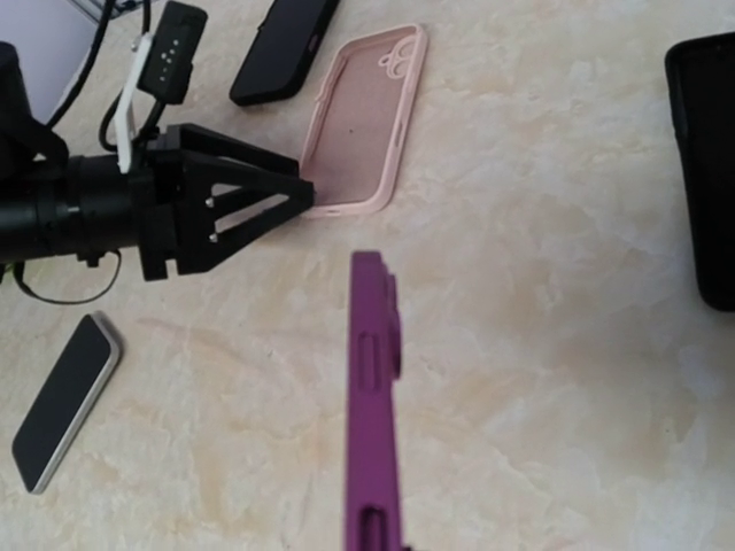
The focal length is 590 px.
### Order the spot at pixel 387,15 and the spot at pixel 634,255 by distance to the camera: which is closest? Tell me briefly.
The spot at pixel 634,255, by the look of it.

### Depth to the spot at pixel 711,439, please. Report lengths in m. Tell me briefly.
0.213 meters, roughly.

### I need to know: is the spot at pixel 456,150 over 0.5 meters from the camera? Return a boolean.
false

### what is distance of the spot at pixel 193,308 to the camera
Report lengths in m. Tell me briefly.
That's 0.409 meters.

### How far does the spot at pixel 634,255 sit from the spot at pixel 271,433? Report lengths in m. Tell me briefly.
My estimate is 0.217 meters.

